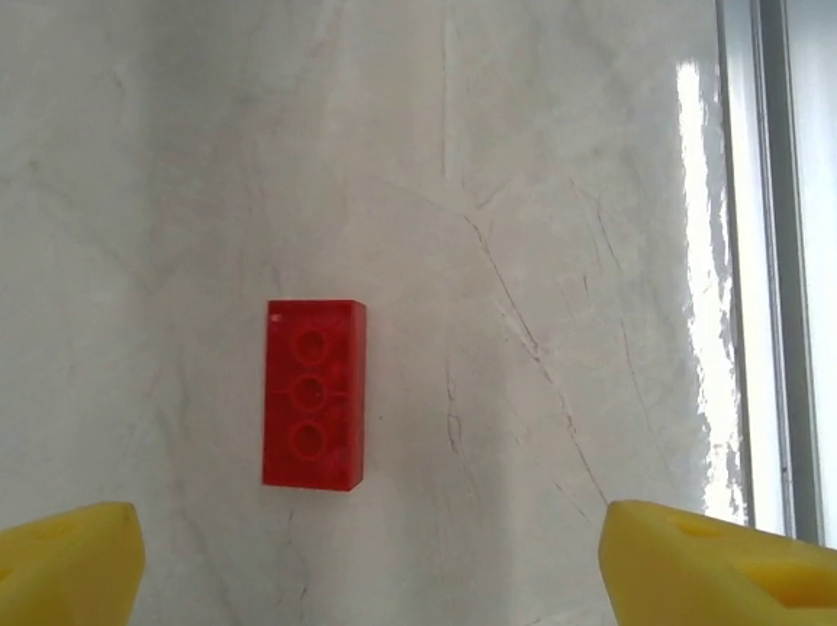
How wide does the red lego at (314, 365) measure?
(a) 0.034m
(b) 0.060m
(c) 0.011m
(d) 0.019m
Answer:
(a) 0.034m
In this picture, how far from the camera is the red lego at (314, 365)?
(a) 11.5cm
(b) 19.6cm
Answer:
(b) 19.6cm
